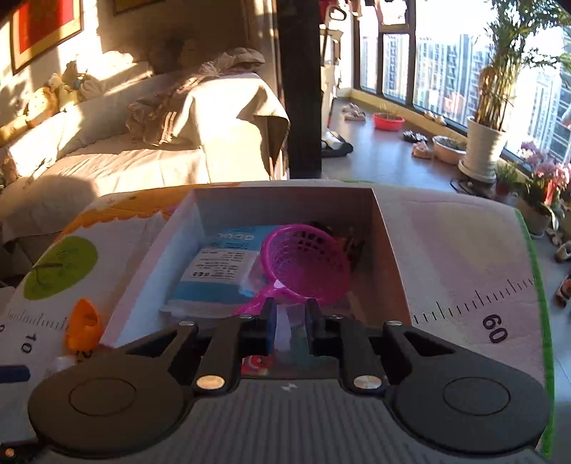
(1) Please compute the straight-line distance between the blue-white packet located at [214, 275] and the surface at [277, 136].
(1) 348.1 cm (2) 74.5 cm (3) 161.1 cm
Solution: (2) 74.5 cm
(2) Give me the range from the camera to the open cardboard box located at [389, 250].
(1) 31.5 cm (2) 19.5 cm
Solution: (2) 19.5 cm
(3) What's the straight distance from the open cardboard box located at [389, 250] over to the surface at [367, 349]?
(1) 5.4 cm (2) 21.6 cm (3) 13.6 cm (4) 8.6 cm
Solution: (3) 13.6 cm
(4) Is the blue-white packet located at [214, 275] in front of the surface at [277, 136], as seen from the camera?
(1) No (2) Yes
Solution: (2) Yes
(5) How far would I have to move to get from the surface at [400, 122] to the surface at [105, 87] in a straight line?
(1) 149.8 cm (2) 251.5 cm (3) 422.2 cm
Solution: (2) 251.5 cm
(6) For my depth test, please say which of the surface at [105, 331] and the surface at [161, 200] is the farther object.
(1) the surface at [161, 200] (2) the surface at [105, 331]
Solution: (1) the surface at [161, 200]
